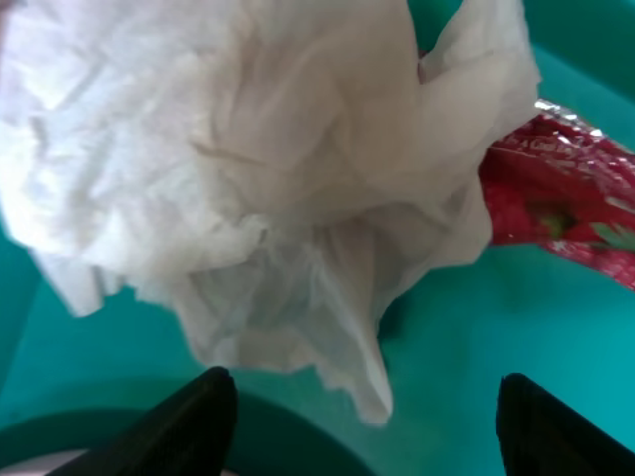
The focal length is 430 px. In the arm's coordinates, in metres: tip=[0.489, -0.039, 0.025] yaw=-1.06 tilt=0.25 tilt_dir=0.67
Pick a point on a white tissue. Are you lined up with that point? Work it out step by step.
White tissue: at (232, 160)
Spot straight below the gripper: (363, 389)
Error right in the image ≈ -0.024 m
Error up in the image ≈ 0.050 m
Image right, in the arm's axes = (cos(yaw), sin(yaw)) = (cos(-1.06), sin(-1.06)) = (0.489, -0.872)
Image up, in the arm's axes = (-sin(yaw), cos(yaw)) = (0.872, 0.489)
Move = error right × image right + error up × image up = -0.024 × (0.489, -0.872) + 0.050 × (0.872, 0.489) = (0.032, 0.045) m
Target = tip + move = (0.489, -0.039) + (0.032, 0.045) = (0.521, 0.006) m
Length of the move = √(0.032² + 0.045²) = 0.055 m
Lined up (within 0.02 m)? 0.055 ≥ 0.02, so no
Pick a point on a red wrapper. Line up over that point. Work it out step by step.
Red wrapper: at (588, 200)
Spot straight below the gripper: (363, 389)
Error right in the image ≈ 0.041 m
Error up in the image ≈ 0.044 m
Image right, in the arm's axes = (cos(yaw), sin(yaw)) = (cos(-1.06), sin(-1.06)) = (0.489, -0.872)
Image up, in the arm's axes = (-sin(yaw), cos(yaw)) = (0.872, 0.489)
Move = error right × image right + error up × image up = 0.041 × (0.489, -0.872) + 0.044 × (0.872, 0.489) = (0.058, -0.014) m
Target = tip + move = (0.489, -0.039) + (0.058, -0.014) = (0.547, -0.053) m
Length of the move = √(0.058² + (-0.014)²) = 0.060 m
Lined up already (within 0.02 m)? 0.060 ≥ 0.02, so no
